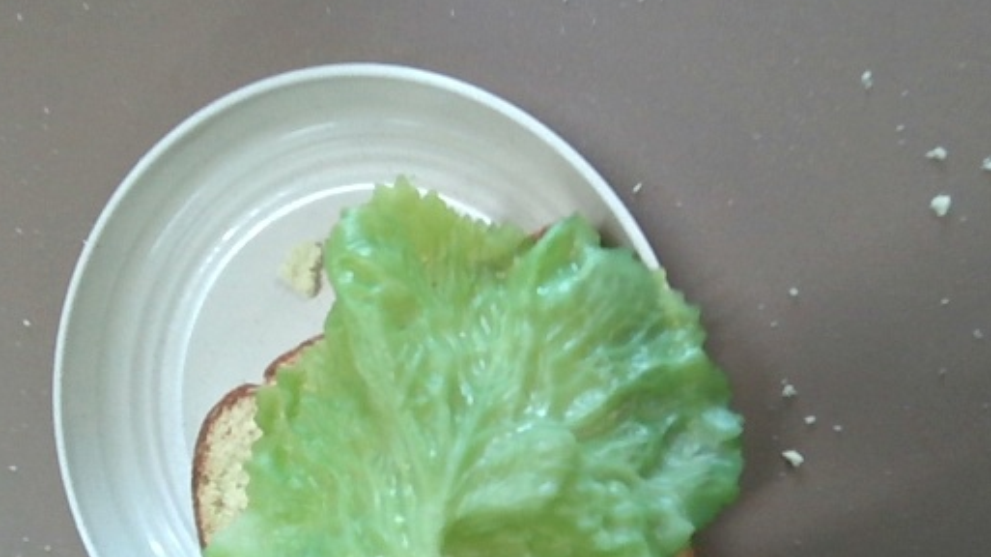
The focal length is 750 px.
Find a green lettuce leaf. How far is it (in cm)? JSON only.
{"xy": [505, 430], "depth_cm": 14.3}
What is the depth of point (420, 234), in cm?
15.4
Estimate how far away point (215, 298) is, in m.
0.246
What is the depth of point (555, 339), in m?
0.149
